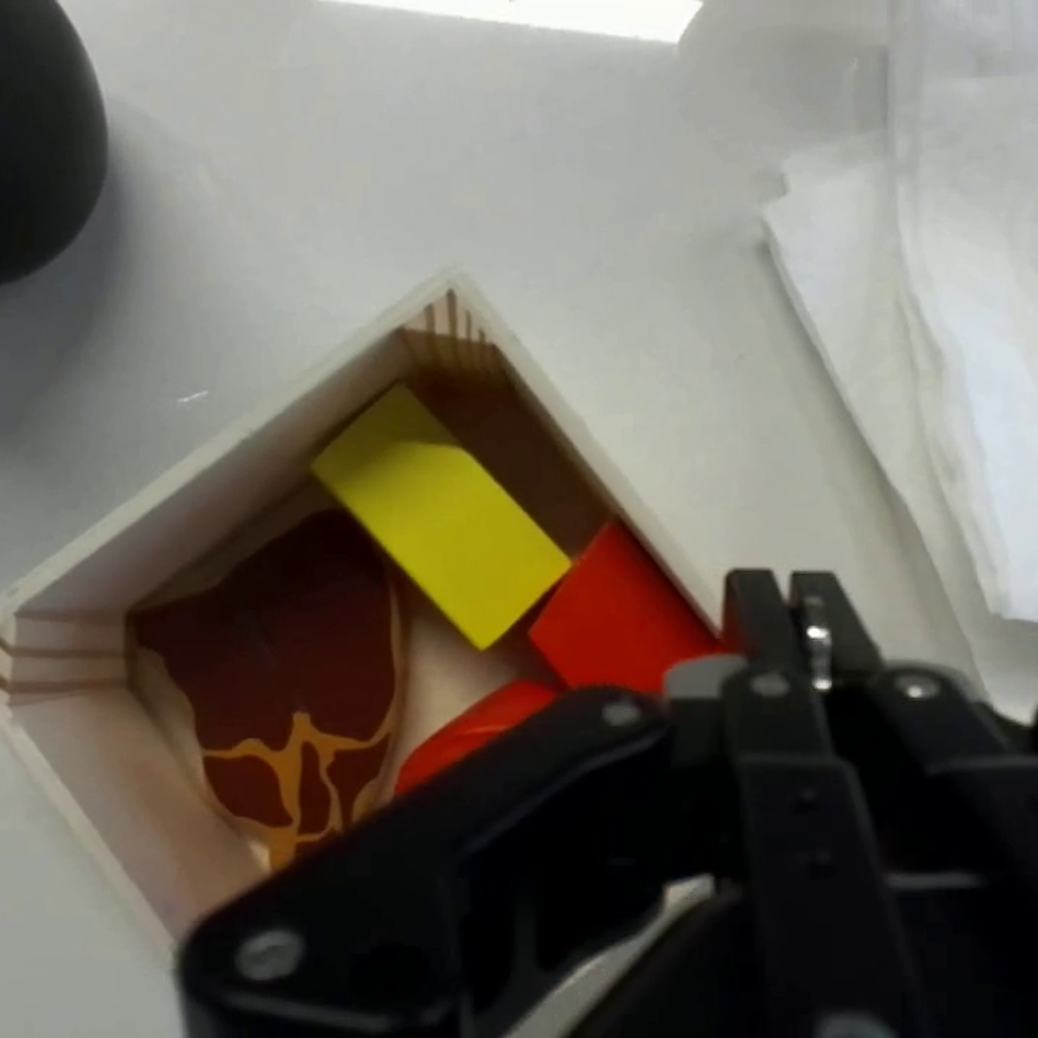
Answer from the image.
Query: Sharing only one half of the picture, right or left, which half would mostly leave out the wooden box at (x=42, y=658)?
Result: right
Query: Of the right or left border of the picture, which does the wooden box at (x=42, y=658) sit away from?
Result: right
